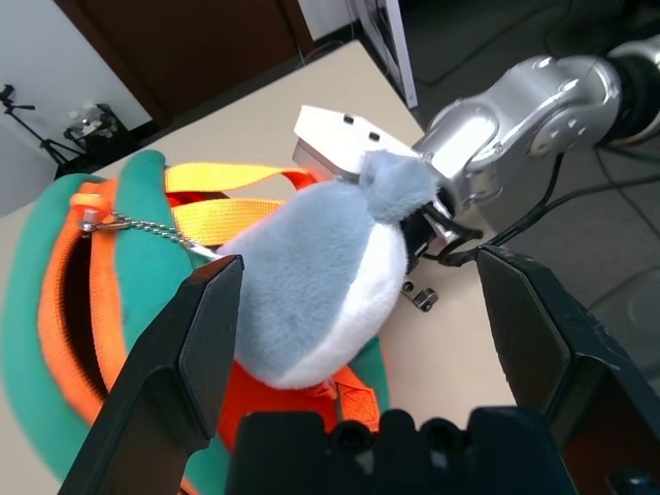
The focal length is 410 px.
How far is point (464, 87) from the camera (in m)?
1.623
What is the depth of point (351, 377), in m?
0.272
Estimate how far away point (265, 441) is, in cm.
6.4
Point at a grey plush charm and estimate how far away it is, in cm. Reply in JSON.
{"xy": [310, 290], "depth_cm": 14.3}
